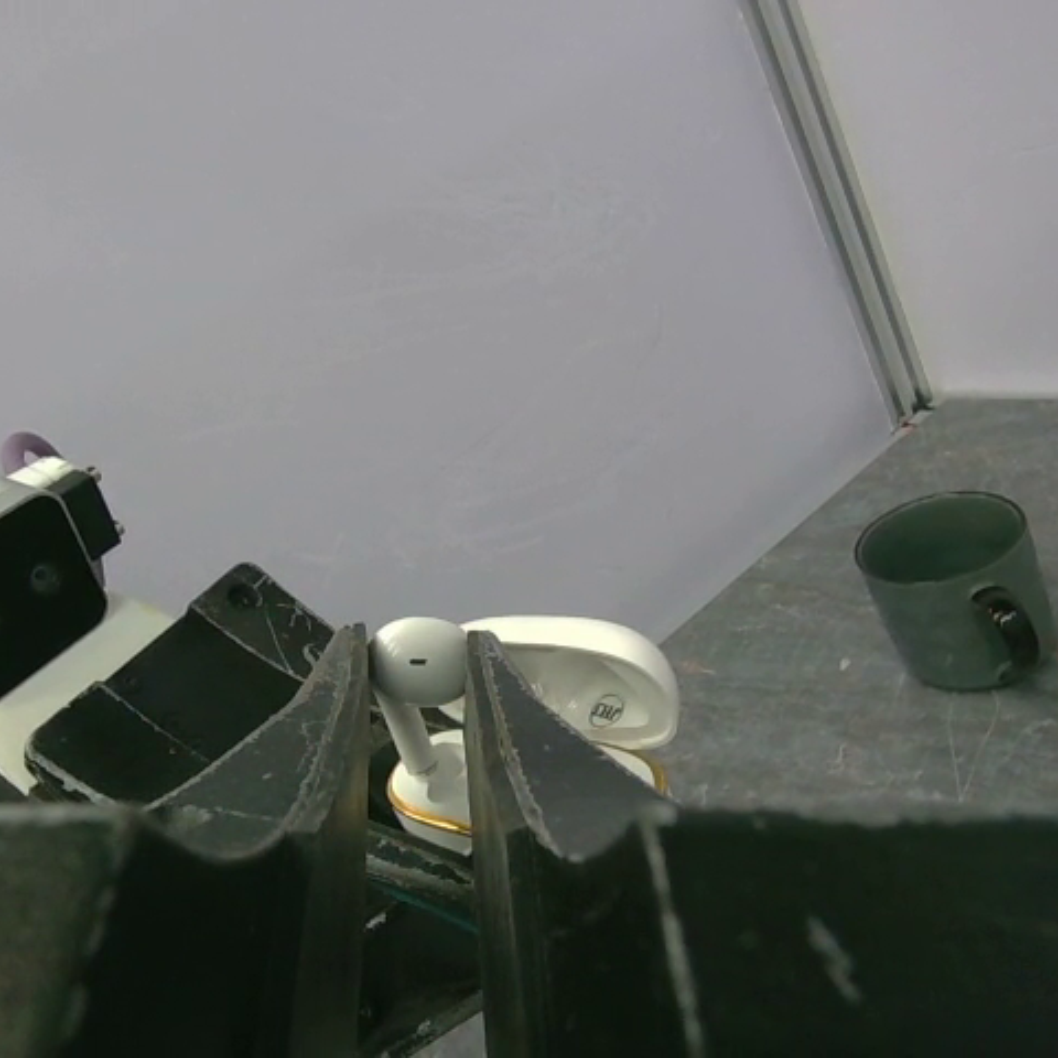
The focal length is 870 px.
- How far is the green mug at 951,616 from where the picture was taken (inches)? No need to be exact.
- 18 inches from the camera.
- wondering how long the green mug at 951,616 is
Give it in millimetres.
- I'd guess 118 millimetres.
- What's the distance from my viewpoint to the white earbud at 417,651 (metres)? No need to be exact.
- 0.14 metres.
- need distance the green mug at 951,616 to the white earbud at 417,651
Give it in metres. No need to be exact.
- My estimate is 0.44 metres.
